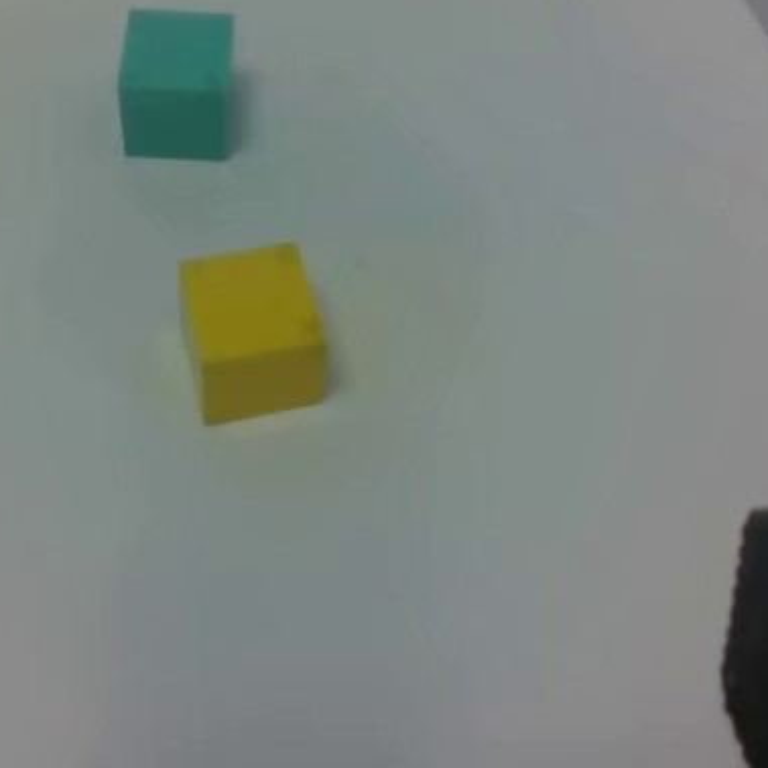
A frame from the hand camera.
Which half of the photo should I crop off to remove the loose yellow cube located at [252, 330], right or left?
left
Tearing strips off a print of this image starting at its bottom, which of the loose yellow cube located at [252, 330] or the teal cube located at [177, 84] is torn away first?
the loose yellow cube
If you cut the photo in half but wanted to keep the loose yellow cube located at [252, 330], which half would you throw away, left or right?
right
